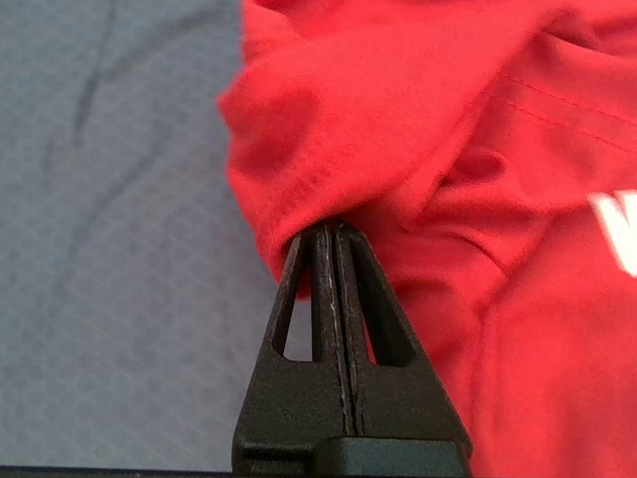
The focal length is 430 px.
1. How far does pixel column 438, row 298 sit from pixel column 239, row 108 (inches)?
3.1 inches
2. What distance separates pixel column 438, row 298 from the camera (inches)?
5.1 inches
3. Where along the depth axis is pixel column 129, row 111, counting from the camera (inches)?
6.5 inches
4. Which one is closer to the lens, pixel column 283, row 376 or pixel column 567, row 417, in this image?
pixel column 283, row 376
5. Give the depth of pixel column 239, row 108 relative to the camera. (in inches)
4.8 inches
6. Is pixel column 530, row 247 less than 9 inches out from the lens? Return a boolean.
true
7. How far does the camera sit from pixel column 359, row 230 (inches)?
4.7 inches
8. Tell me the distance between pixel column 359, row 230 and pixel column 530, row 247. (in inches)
2.2 inches
